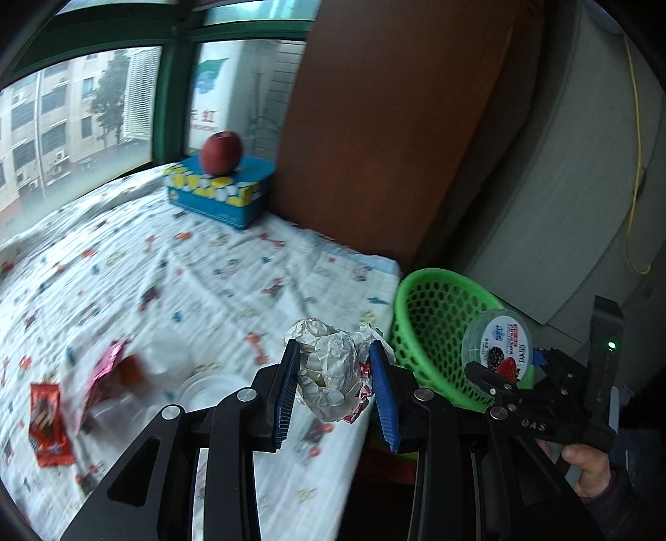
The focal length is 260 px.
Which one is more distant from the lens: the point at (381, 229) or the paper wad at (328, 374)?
The point at (381, 229)

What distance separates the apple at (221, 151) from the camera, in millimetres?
Around 383 millimetres

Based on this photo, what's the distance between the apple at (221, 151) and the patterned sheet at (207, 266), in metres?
Around 0.209 metres

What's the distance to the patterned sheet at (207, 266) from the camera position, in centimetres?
Around 36.9 centimetres

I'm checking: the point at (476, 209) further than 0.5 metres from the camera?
Yes

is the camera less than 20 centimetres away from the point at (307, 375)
Yes

